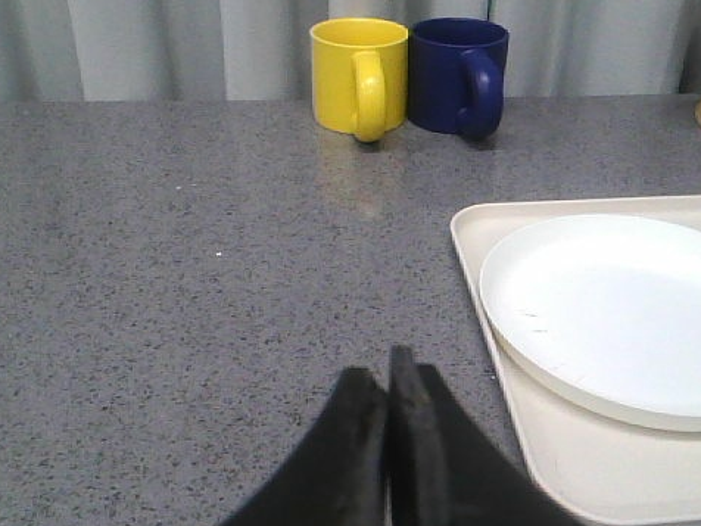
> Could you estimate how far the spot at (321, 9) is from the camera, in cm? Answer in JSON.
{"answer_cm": 68.0}
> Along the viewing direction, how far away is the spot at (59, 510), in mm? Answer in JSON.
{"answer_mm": 319}
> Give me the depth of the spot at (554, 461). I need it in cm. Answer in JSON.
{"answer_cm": 33.2}
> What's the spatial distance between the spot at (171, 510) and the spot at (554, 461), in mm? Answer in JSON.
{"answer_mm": 172}
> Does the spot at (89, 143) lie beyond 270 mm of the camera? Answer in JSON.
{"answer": true}
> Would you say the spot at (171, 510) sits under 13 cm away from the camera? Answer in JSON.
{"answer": false}
